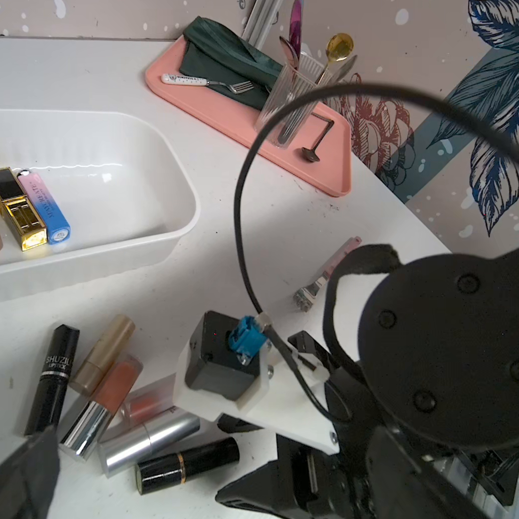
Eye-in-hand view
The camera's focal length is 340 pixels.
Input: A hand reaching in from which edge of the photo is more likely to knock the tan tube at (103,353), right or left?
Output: left
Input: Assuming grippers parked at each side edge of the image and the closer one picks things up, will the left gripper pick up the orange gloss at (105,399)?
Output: yes
